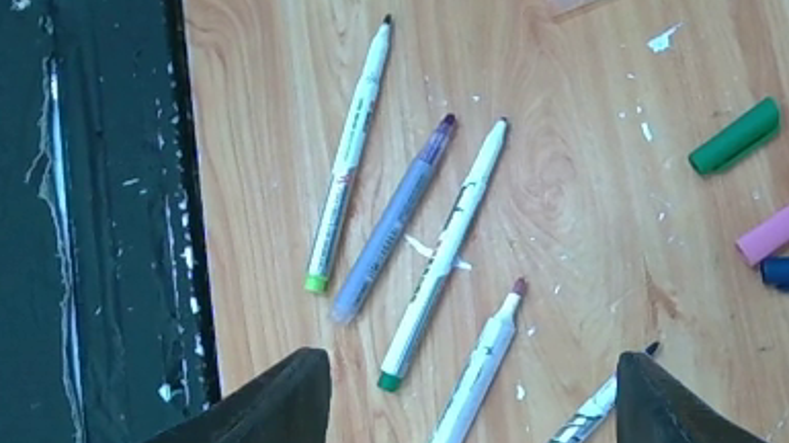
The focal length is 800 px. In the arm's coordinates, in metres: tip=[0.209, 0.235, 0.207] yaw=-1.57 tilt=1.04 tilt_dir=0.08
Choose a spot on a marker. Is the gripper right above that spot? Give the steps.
Marker: at (499, 333)
Going straight down, the gripper lands at: (554, 388)
Offset right in the picture: about -0.023 m
Offset up in the picture: about 0.023 m
Picture right, in the arm's axes = (cos(yaw), sin(yaw)) = (cos(-1.57), sin(-1.57)) = (0.001, -1.000)
Picture up, in the arm's axes = (-sin(yaw), cos(yaw)) = (1.000, 0.001)
Move = offset right * picture right + offset up * picture up = -0.023 * (0.001, -1.000) + 0.023 * (1.000, 0.001) = (0.023, 0.023) m
New position = tip + move = (0.209, 0.235) + (0.023, 0.023) = (0.232, 0.258) m
Length of the move = sqrt(0.023^2 + 0.023^2) = 0.033 m
Lined up (within 0.02 m)? 0.033 >= 0.02, so no
